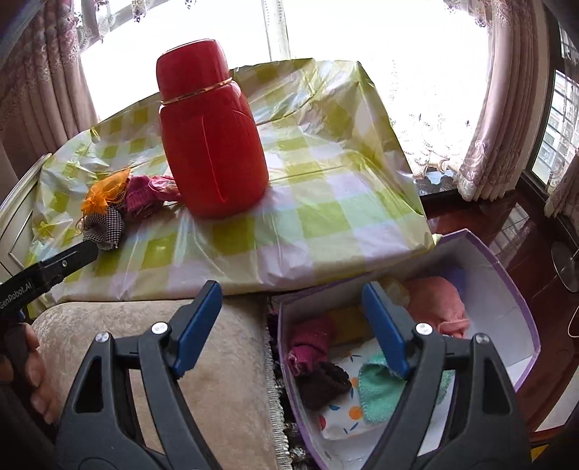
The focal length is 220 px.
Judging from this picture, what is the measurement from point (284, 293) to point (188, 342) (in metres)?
0.18

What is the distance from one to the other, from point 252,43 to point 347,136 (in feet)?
1.84

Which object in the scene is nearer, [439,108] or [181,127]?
[181,127]

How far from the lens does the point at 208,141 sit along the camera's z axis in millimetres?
211

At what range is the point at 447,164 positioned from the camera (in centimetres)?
101.4

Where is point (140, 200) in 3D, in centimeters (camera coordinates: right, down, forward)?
(-24.5, -4.1, 29.7)

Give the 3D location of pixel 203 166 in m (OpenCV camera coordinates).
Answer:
(-0.092, -0.061, 0.212)

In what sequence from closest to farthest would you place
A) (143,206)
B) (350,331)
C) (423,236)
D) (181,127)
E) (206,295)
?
(206,295), (181,127), (423,236), (350,331), (143,206)

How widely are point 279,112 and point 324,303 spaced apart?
0.46m

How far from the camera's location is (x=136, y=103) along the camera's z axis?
52.3 centimetres

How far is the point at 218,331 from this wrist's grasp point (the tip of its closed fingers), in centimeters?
10.6

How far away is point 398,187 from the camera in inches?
11.39

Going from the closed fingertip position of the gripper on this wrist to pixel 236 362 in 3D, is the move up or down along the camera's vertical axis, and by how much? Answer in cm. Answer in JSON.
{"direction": "down", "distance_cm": 8.1}

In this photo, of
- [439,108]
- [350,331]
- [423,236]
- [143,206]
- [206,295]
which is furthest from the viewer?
[439,108]

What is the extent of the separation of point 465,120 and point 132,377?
143.2cm

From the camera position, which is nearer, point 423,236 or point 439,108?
point 423,236

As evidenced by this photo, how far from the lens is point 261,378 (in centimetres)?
16.7

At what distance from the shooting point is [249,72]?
0.54 metres

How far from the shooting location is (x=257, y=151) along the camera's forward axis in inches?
10.87

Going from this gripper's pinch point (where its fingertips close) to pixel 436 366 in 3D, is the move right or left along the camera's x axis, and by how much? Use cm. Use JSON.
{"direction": "right", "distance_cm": 4.6}

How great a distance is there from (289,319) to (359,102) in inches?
13.98

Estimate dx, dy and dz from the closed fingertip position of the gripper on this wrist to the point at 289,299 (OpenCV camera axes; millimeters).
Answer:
(-4, 45, 107)

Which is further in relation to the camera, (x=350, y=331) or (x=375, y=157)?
(x=375, y=157)

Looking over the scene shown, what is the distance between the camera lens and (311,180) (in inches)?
13.13

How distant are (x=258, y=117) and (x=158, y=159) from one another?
287 millimetres

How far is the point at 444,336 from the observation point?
0.212ft

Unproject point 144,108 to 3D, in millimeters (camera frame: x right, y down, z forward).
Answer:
(-480, -380, 533)
